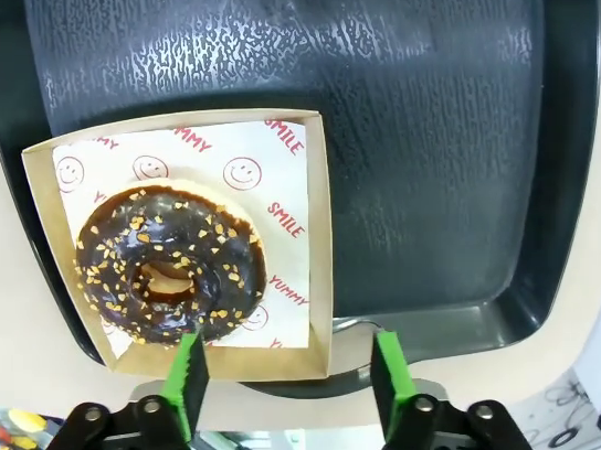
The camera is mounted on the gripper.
> Find out if the surface at <562, 192> is farther than 30 cm from the camera
Yes or no?
No
> Estimate how far the surface at <528, 121> lies from the surface at <231, 426> in the physical scene. Roughly is fine.
30 cm
> How far from the camera would you say the surface at <528, 121> is? Roughly is fine.
18 cm
> What's the distance to the surface at <512, 390> from the camera position? Roughly is fine.
28 cm
> What's the camera's distance to the surface at <256, 365>? Roughly is fine.
21 cm
> Is distance camera to the surface at <231, 426> smaller than 60 cm? Yes or no?
Yes
> I'd like the distance from the camera to the surface at <84, 418>. Roughly is fine.
8 cm
